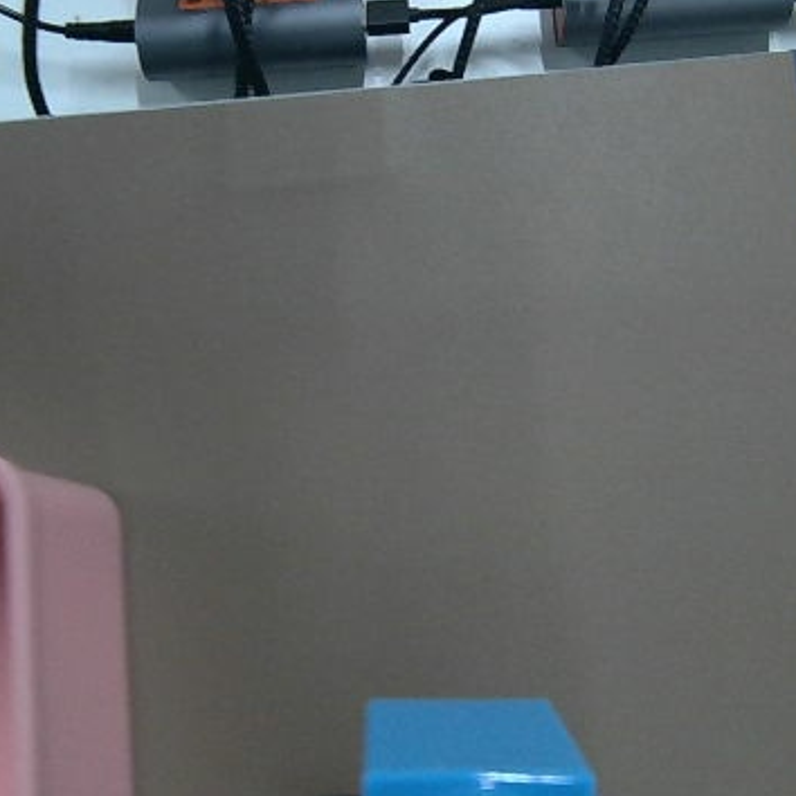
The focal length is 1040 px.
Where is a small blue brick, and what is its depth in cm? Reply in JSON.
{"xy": [459, 770], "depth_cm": 14.3}
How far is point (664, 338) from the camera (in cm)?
32.4
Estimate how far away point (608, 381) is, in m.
0.322
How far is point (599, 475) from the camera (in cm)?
31.7
